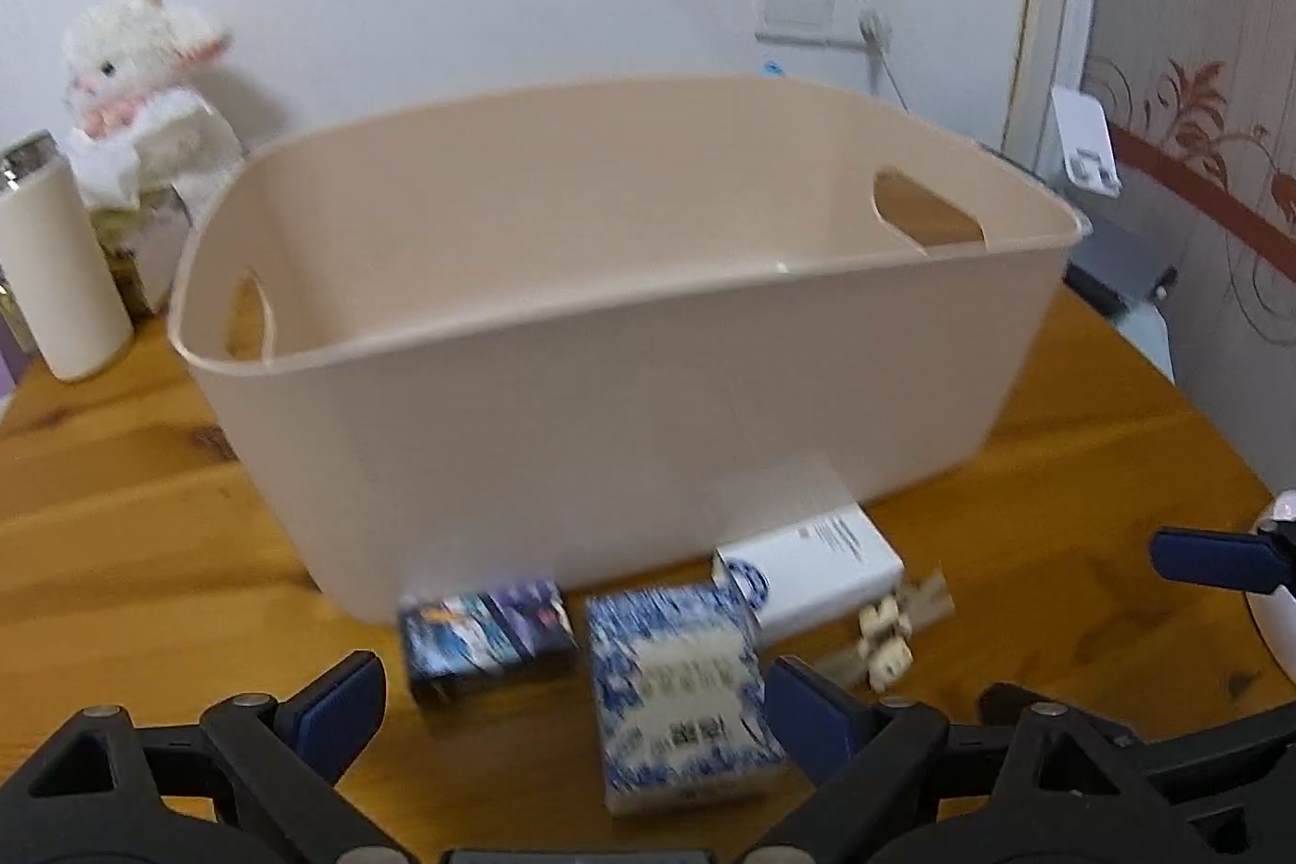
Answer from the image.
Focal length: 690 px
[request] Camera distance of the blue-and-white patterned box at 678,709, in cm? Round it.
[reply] 18 cm.
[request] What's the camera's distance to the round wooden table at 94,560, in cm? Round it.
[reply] 25 cm.
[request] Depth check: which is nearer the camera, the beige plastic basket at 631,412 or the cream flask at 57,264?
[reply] The beige plastic basket.
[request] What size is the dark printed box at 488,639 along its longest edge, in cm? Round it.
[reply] 5 cm.
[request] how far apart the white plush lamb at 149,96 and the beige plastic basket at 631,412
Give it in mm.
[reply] 494 mm.
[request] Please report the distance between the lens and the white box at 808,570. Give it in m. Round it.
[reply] 0.22 m.
